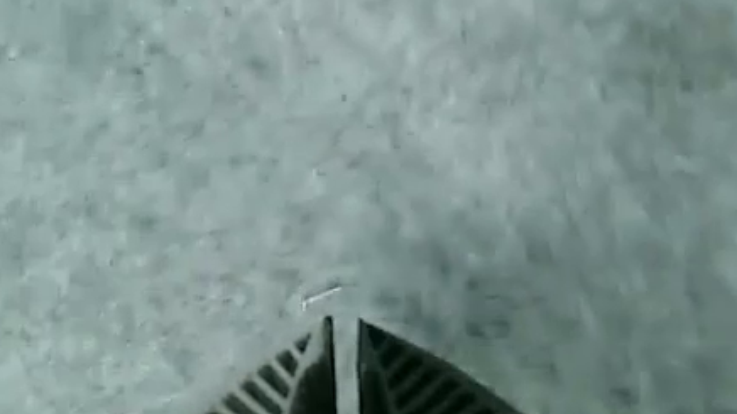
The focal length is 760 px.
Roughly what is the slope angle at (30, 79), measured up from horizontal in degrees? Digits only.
0
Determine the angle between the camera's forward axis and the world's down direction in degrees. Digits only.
5
